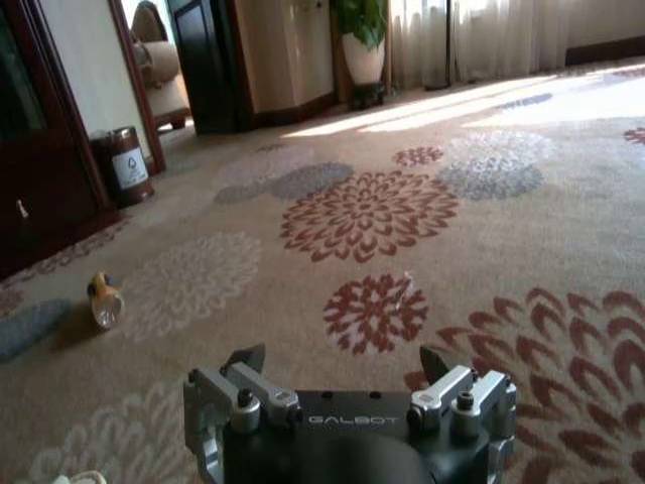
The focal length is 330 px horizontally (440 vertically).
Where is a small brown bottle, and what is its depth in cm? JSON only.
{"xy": [104, 300], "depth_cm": 77.9}
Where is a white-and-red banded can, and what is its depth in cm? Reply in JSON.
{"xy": [128, 165], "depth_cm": 157.3}
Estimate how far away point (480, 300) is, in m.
0.627
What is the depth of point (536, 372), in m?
0.484
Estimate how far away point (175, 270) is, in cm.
97.2
